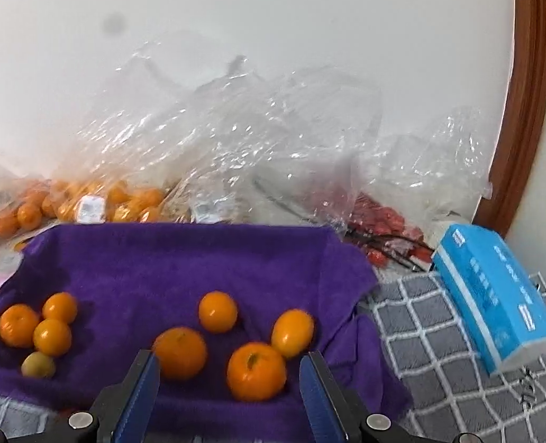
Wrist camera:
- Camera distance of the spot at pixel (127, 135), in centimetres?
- Around 37.3 centimetres.
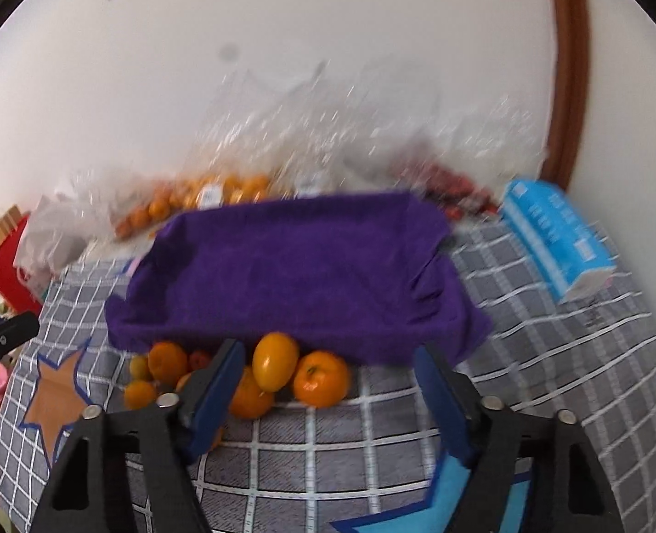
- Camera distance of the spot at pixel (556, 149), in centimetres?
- Around 39.3 centimetres.
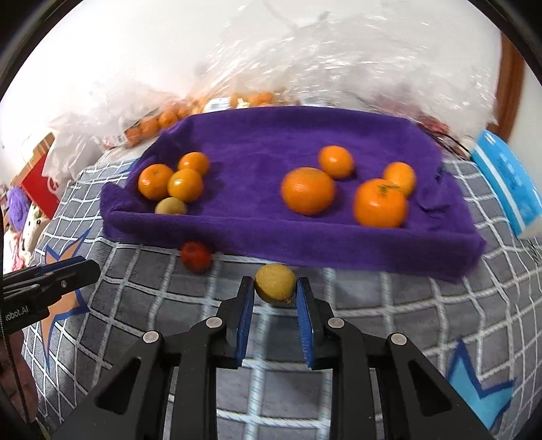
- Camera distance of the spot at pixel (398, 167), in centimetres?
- Around 16.3 centimetres.
